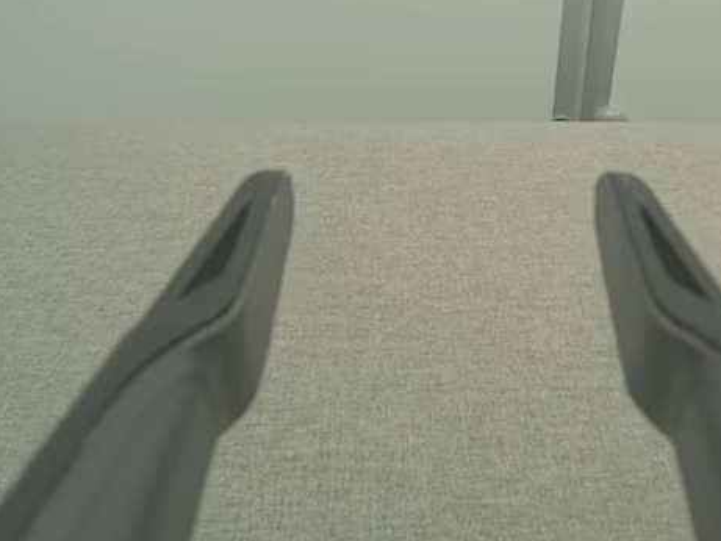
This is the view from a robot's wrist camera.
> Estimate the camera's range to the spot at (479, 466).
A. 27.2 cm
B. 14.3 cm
A
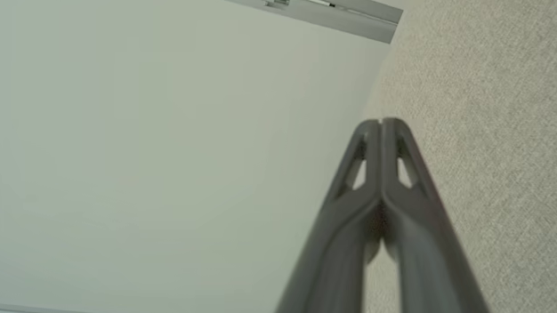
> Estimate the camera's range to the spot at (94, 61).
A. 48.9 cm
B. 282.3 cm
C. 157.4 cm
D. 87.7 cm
D
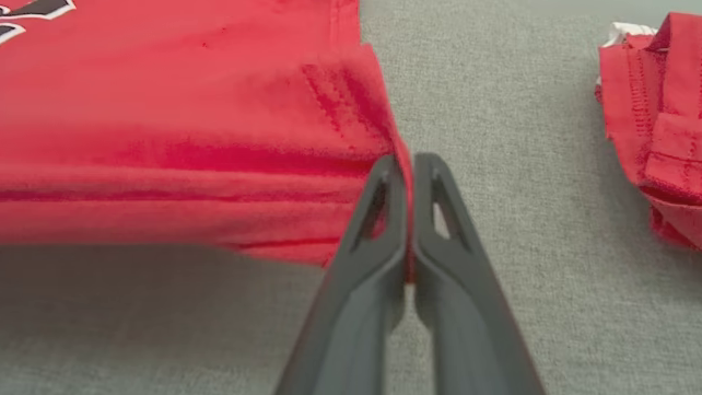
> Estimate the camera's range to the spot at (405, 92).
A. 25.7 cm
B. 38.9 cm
A
